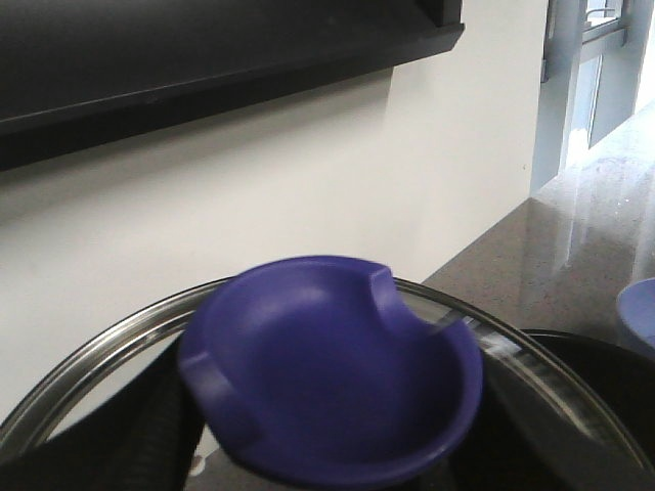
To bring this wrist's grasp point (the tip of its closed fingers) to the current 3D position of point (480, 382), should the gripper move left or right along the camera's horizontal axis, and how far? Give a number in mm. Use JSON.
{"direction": "right", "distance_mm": 30}

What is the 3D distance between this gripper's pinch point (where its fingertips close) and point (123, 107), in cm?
18.8

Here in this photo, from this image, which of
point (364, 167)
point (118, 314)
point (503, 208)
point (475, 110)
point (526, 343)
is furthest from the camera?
point (503, 208)

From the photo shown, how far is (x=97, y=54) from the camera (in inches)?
9.76

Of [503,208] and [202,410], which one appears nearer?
[202,410]

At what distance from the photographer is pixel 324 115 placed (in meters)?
0.452

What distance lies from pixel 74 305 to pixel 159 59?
16.4cm

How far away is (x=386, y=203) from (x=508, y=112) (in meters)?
0.292

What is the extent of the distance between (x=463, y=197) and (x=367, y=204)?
8.45 inches

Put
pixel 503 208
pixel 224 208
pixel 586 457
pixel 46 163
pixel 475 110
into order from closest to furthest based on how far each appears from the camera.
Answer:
pixel 586 457 → pixel 46 163 → pixel 224 208 → pixel 475 110 → pixel 503 208

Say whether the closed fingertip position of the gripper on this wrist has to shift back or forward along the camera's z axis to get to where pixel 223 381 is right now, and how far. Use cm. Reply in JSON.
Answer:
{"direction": "back", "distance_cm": 2.3}

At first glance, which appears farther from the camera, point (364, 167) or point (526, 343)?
point (364, 167)

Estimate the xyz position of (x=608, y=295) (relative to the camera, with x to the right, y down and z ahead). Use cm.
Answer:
(33.6, 8.4, 61.0)

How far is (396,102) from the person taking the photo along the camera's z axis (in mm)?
525

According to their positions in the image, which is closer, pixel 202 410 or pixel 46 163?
pixel 202 410

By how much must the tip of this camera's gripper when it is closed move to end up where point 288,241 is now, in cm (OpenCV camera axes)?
(-3.6, -1.8, 33.7)

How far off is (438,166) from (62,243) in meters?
0.439

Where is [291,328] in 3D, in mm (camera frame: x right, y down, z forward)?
(-8, 24, 115)

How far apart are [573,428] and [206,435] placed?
94 millimetres

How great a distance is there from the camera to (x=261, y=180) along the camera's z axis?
0.414m

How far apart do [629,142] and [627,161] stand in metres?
0.119

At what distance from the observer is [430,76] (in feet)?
1.825

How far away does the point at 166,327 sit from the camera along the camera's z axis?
0.600 feet

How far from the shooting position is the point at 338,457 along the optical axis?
0.093 meters

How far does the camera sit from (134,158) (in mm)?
328

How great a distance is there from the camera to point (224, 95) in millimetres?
294

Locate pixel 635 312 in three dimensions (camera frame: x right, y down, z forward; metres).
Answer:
(0.297, 0.085, 0.493)
